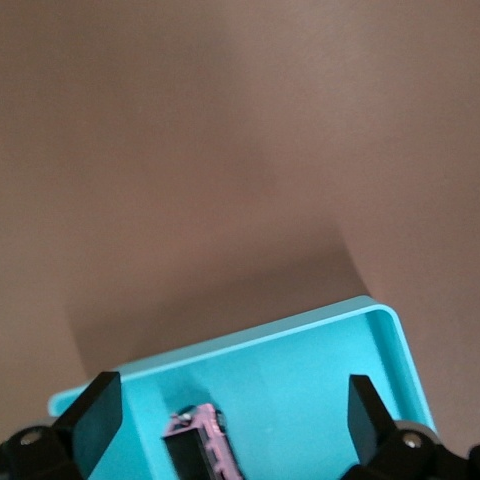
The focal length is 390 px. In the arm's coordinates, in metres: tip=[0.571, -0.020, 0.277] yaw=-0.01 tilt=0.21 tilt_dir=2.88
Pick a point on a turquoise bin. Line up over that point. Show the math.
Turquoise bin: at (275, 375)
Spot straight below the gripper: (297, 283)
Offset right in the image ≈ -0.022 m
Offset up in the image ≈ -0.092 m
Image right, in the arm's axes = (cos(yaw), sin(yaw)) = (cos(-0.01), sin(-0.01)) = (1.000, -0.010)
Image up, in the arm's axes = (-sin(yaw), cos(yaw)) = (0.010, 1.000)
Move = offset right · image right + offset up · image up = -0.022 · (1.000, -0.010) + (-0.092) · (0.010, 1.000) = (-0.023, -0.092) m
New position = tip + move = (0.571, -0.020) + (-0.023, -0.092) = (0.548, -0.112) m
Distance to move = √((-0.023)² + (-0.092)²) = 0.095 m
Lined up before moving (within 0.02 m)? 0.095 ≥ 0.02, so no
